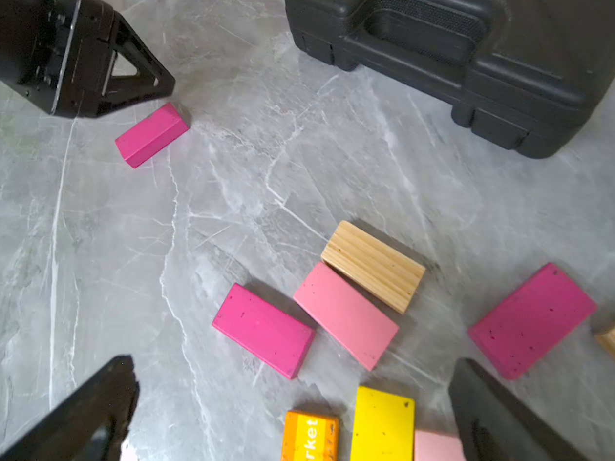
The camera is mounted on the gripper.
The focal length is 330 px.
**Question:** What is the forward (approach-axis) distance from the jaw tips to the pink block at pixel [539, 314]?
**Answer:** About 70 mm

**Question:** How far does the hand need to go straight ahead to be even with the wood block at pixel [389, 273]?
**Answer:** About 100 mm

**Question:** gripper to the magenta block at pixel [161, 127] move?? left right up down fwd back
**Answer:** Left by 120 mm, up by 3 mm, forward by 221 mm

**Question:** is the pink block at pixel [539, 314] more right than the gripper fingers
Answer yes or no.
**Answer:** Yes

**Question:** Left or right of the gripper: the wood block at pixel [389, 273]?
**Answer:** Right

